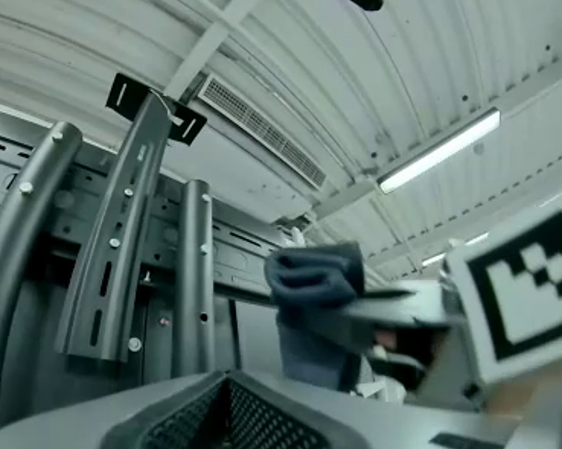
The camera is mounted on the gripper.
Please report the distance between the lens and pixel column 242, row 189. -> That's 1.869 meters.
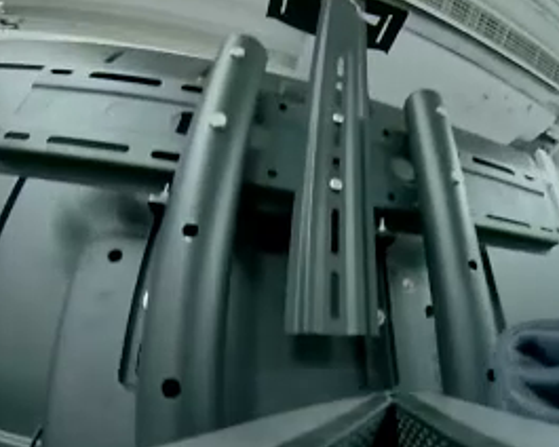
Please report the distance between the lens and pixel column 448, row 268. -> That's 0.234 meters.
